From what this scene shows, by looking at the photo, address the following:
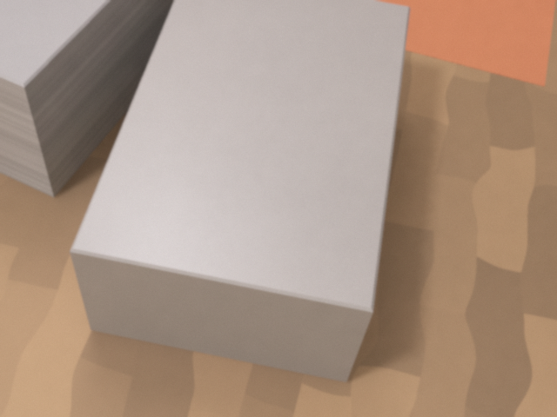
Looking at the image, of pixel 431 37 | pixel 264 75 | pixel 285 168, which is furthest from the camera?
pixel 431 37

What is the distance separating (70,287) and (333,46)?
0.407ft

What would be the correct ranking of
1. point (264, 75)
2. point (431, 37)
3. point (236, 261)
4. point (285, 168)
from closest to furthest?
point (236, 261) < point (285, 168) < point (264, 75) < point (431, 37)

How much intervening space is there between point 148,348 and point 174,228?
0.052 meters

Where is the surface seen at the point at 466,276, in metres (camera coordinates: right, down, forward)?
(0.068, 0.025, 0.274)

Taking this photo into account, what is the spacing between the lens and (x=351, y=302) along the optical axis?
207 millimetres

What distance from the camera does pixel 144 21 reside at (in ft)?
0.947

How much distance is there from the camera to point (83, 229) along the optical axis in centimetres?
21.4

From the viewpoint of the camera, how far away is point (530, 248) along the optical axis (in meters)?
0.284

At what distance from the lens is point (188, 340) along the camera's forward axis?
0.242 metres

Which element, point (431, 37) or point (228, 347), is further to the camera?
point (431, 37)

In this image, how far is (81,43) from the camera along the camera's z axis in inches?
9.98

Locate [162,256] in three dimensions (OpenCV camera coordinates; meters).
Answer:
(-0.032, 0.013, 0.211)

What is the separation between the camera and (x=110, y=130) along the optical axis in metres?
0.301

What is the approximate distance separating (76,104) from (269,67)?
69 mm

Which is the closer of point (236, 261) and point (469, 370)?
point (236, 261)

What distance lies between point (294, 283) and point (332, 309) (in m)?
0.013

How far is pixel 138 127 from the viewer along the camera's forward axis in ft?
0.781

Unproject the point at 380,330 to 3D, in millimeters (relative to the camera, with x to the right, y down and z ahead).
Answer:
(35, 42, 259)

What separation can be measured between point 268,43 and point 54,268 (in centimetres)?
10.8

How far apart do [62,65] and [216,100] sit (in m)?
0.052

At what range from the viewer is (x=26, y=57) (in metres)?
0.240
